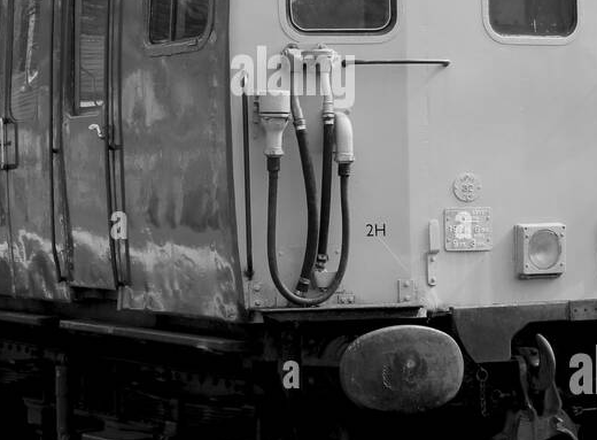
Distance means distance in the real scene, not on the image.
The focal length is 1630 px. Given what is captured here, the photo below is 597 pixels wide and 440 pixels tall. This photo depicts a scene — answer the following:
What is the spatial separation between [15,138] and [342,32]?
96.1 inches

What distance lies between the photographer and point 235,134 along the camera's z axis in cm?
690

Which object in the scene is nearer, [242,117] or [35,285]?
[242,117]

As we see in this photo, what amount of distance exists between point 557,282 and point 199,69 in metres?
1.87

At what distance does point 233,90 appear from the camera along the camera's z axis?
22.5 feet

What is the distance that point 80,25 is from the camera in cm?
813

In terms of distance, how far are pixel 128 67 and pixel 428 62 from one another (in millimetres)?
1468

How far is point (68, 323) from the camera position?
8.22 m

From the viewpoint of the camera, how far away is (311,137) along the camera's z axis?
6.97 m

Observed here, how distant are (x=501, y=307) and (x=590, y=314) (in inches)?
17.9

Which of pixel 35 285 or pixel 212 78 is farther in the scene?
pixel 35 285

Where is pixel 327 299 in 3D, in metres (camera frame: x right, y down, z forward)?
(0.12, 0.33, 6.89)

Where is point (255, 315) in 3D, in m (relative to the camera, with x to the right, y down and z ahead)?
(-0.18, 0.40, 6.93)

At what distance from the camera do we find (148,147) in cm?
751

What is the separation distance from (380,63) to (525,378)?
5.07 feet

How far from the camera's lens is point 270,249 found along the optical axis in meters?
6.85

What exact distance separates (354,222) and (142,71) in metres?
1.30

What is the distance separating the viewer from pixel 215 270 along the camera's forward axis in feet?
23.2

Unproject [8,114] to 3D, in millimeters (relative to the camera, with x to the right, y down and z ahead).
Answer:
(-1572, -572, 8828)

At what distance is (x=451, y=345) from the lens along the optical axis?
22.2ft

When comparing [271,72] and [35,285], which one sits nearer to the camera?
[271,72]
